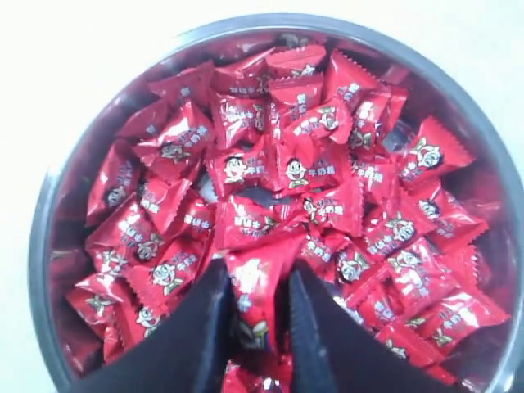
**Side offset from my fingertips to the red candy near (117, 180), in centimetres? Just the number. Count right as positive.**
-6.9

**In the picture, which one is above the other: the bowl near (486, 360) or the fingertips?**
the fingertips

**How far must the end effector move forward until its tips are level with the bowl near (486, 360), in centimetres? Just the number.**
4.3

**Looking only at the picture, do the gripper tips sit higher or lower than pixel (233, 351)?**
higher

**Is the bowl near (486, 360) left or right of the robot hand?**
right

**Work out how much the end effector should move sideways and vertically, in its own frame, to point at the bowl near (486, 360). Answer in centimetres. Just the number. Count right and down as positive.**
(10.4, 7.1)

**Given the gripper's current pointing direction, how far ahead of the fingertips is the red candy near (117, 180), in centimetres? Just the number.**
8.7

